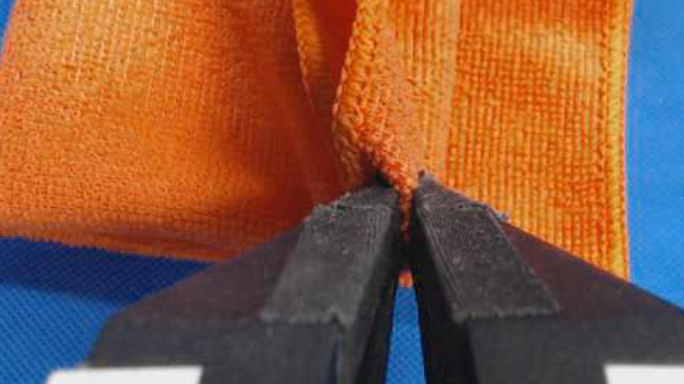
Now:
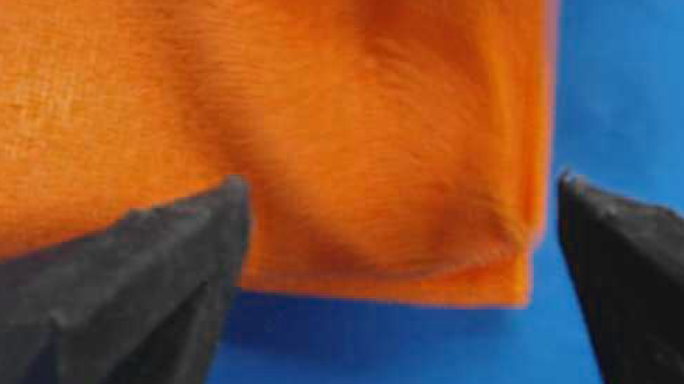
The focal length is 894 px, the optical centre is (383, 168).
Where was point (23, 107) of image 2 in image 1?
[77, 69]
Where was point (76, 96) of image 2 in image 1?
[135, 60]
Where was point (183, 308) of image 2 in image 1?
on the gripper
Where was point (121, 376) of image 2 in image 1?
on the gripper
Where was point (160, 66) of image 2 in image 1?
[225, 32]
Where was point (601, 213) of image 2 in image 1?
on the gripper
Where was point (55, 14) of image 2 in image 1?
out of view
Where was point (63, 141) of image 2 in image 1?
[121, 108]
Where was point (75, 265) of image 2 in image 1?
on the gripper
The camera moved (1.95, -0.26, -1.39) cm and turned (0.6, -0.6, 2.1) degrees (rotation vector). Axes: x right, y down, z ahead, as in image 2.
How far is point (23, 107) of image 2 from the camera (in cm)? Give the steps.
Same point in image 1: (77, 69)
Lens distortion: small
Corrected for the turn = (77, 69) rotated by (-0.6, 0.6, -2.1) degrees = (85, 90)
Parallax in x = 85 - 23 = 62 px
Pixels from centre = 85 - 383 = -298 px
Depth = (focal length * move right - pixels from centre * move ahead) / parallax = (894 * 1.95 - (-298) * (-1.39)) / 62 = (1743.3 - 414.22) / 62 = 1329.08 / 62 = 21.4 cm
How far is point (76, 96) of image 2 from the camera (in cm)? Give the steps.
Same point in image 1: (135, 60)
Lens distortion: small
Corrected for the turn = (135, 60) rotated by (-0.6, 0.6, -2.1) degrees = (142, 79)
Parallax in x = 142 - 76 = 66 px
Pixels from centre = 142 - 383 = -241 px
Depth = (focal length * move right - pixels from centre * move ahead) / parallax = (894 * 1.95 - (-241) * (-1.39)) / 66 = (1743.3 - 334.99) / 66 = 1408.31 / 66 = 21.3 cm
